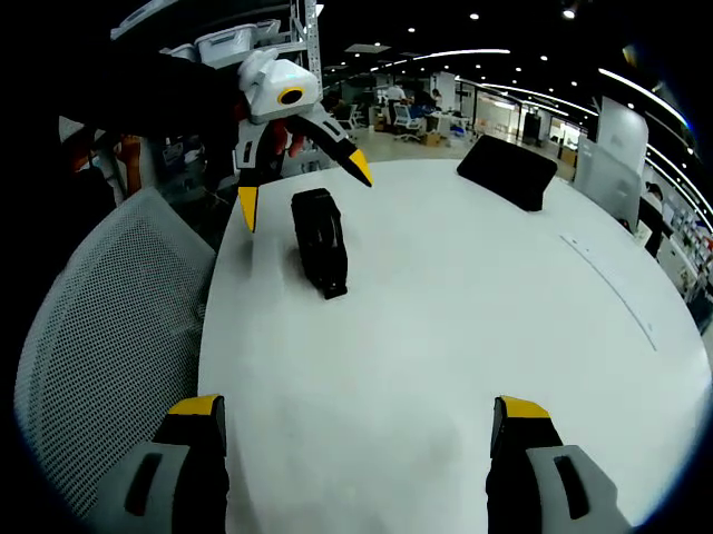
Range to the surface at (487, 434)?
Approximately 0.129 m.
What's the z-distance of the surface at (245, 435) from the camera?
It's roughly 0.136 m from the lens.
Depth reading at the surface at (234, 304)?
That's 0.230 m.
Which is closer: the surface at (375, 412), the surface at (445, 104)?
the surface at (375, 412)
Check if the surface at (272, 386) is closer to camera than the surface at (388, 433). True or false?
False
